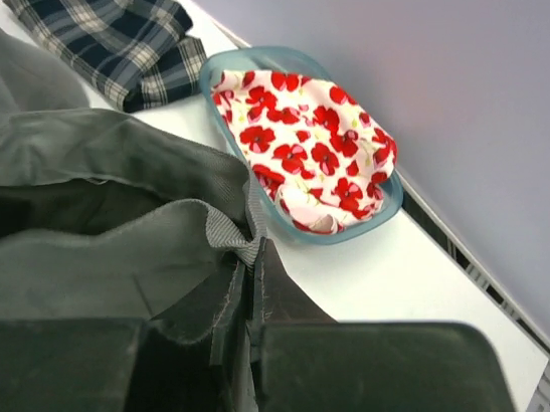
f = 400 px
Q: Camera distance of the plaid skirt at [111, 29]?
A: Estimated at 65.2 centimeters.
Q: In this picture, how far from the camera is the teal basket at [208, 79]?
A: 60.8 centimeters from the camera.
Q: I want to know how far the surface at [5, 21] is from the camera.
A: Roughly 64.7 centimeters from the viewpoint.
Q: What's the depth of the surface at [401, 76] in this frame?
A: Close to 63.2 centimeters.
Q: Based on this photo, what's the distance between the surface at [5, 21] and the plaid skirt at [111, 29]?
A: Roughly 17.9 centimeters in a straight line.
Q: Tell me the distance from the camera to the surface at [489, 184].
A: That's 62.9 centimeters.
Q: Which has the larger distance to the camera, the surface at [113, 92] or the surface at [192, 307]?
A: The surface at [113, 92] is further.
